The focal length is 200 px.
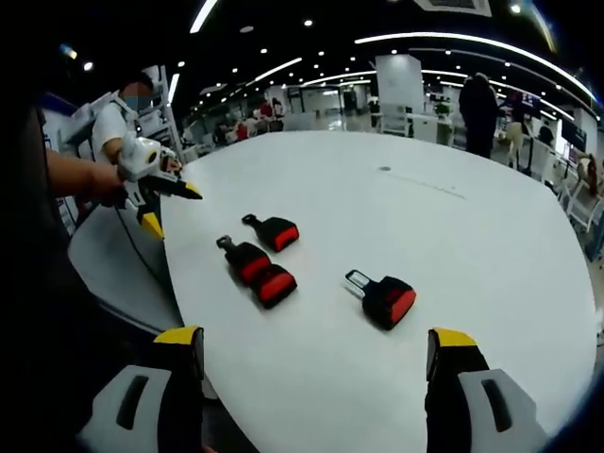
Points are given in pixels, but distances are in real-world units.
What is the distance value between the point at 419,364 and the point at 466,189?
1.609 feet

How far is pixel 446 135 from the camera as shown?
2265 millimetres

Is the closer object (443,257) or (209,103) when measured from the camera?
(443,257)

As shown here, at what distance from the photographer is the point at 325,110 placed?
4831 millimetres

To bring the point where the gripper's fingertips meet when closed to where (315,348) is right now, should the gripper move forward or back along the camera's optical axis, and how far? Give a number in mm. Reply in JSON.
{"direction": "forward", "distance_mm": 63}

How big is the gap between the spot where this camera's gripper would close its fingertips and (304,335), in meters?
0.095

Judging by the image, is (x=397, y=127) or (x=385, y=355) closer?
(x=385, y=355)

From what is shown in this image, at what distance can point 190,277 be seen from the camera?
0.302 meters

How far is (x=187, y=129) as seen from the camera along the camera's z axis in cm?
446.8

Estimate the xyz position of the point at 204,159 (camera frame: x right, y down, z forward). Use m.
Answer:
(-0.806, -0.574, 1.333)

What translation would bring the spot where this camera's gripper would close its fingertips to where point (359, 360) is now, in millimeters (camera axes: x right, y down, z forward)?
(48, 68, 44)

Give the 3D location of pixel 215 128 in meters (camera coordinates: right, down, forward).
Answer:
(-2.615, -2.975, 4.678)

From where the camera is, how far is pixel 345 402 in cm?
13.5

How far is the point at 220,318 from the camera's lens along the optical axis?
0.232 m

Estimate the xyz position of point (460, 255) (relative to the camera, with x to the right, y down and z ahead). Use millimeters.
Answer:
(243, 35, 250)

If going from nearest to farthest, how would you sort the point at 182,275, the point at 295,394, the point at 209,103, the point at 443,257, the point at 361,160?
the point at 295,394 → the point at 443,257 → the point at 182,275 → the point at 361,160 → the point at 209,103

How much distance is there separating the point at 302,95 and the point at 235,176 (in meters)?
5.550

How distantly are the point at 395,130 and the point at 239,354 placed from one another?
3.481 metres

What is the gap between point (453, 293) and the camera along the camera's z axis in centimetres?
20.4

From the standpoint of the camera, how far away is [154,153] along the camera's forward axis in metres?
0.264

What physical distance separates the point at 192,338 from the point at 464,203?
53.0cm

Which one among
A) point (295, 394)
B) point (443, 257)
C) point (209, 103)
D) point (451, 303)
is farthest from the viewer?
point (209, 103)

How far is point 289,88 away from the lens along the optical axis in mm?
4873

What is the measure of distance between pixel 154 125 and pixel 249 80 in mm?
4661

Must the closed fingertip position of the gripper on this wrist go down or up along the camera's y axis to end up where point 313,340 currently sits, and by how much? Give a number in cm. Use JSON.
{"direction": "down", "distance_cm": 5.5}

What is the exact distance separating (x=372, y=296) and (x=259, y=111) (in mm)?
5756

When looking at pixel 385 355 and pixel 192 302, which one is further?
pixel 192 302
